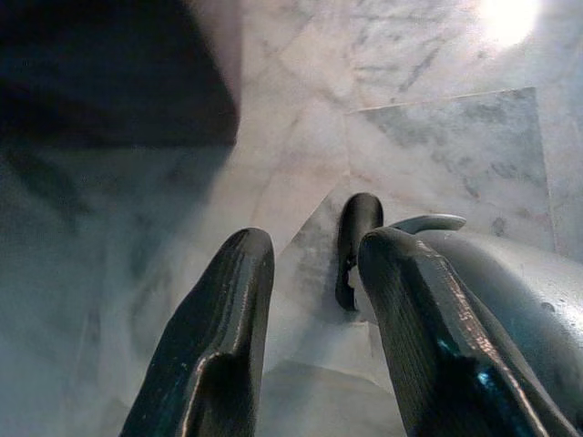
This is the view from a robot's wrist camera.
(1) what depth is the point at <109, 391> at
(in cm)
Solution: Approx. 66.7 cm.
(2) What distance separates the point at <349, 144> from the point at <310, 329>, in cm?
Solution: Approx. 32.5 cm.
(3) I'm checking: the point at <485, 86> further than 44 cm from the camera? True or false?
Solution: True.
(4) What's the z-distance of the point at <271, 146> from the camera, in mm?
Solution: Approx. 649 mm.
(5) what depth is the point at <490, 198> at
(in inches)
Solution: Approx. 24.5 in.
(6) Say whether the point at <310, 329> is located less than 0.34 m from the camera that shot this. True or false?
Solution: False.
